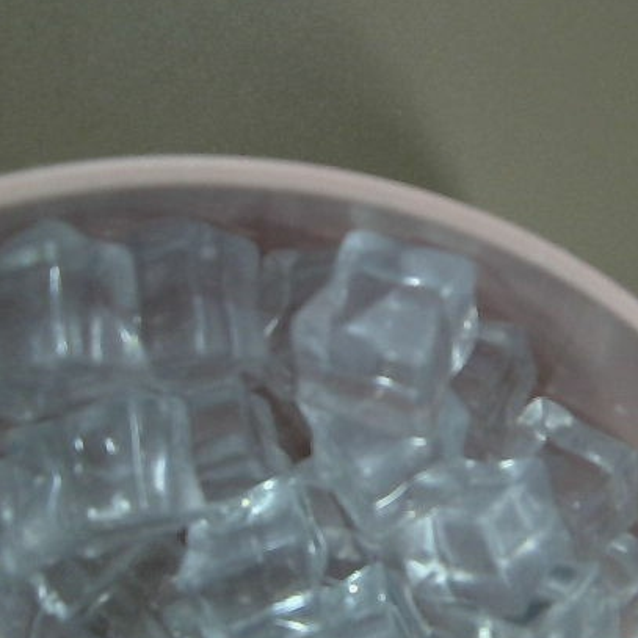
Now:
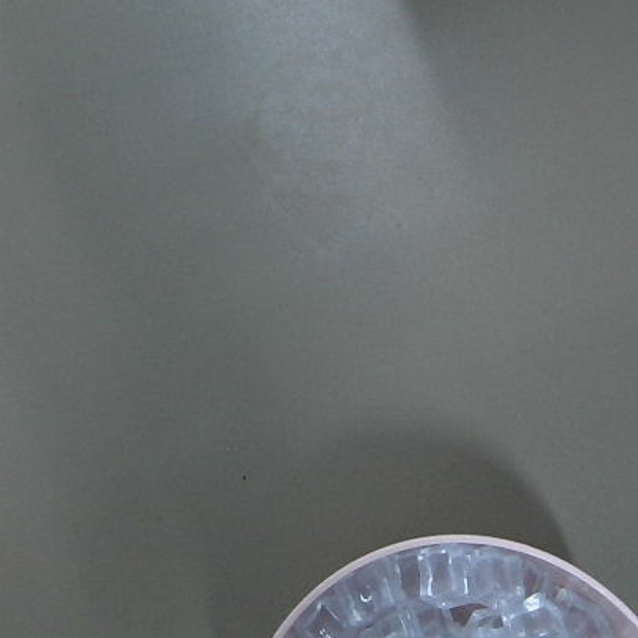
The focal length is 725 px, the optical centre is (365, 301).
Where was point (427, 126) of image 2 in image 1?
out of view
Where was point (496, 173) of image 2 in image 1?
out of view
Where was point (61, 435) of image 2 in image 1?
out of view
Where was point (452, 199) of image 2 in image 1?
out of view
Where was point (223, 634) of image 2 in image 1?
out of view
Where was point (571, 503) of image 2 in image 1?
[507, 186]
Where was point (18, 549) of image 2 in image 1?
out of view
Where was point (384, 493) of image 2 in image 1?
[96, 120]
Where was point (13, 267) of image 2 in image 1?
out of view
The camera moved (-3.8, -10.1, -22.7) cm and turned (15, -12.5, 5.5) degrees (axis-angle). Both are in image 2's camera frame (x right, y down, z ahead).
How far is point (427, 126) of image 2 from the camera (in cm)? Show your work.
In image 1: out of view, so can't triangulate
Depth by eye ~ 44.3 cm
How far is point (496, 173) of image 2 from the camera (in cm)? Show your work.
In image 1: out of view, so can't triangulate
Depth by eye ~ 43.7 cm
